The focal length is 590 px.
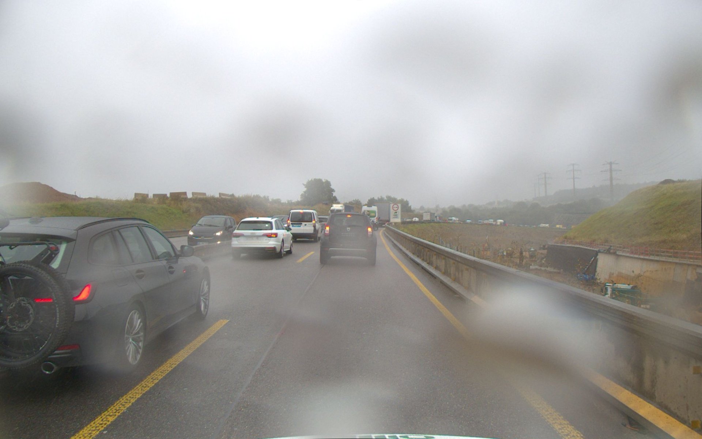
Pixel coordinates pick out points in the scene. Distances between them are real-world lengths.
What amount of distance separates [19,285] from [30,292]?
0.10 meters

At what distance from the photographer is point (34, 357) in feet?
13.3

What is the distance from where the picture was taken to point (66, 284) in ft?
14.6

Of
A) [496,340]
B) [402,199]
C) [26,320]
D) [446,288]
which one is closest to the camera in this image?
[26,320]

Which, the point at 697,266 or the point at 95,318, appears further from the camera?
the point at 697,266

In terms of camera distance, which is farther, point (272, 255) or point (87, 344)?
point (272, 255)

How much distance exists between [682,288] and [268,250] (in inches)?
2543

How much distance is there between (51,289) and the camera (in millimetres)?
4221

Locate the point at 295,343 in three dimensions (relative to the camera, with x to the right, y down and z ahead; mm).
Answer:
(-747, 1474, 7180)

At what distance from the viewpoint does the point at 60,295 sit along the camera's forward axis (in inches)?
174

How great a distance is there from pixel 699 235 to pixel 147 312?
85.0 metres

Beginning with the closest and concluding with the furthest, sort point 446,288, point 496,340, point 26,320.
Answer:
point 26,320 < point 496,340 < point 446,288

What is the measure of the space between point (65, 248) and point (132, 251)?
1.94 m

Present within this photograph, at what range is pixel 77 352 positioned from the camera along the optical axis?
14.7ft

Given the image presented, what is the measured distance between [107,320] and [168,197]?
243ft

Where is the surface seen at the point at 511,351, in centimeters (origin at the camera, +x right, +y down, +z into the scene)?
(205, 171, 782)

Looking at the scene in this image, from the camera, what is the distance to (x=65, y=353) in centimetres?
444

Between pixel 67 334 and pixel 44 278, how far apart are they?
1.39 feet

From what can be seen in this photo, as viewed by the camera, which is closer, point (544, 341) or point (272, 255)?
point (544, 341)

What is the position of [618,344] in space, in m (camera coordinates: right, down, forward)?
(2.21, 1.04, 4.99)

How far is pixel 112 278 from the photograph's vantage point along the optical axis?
5.17 metres

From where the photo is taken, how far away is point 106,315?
185 inches

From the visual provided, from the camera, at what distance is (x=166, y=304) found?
21.3 ft
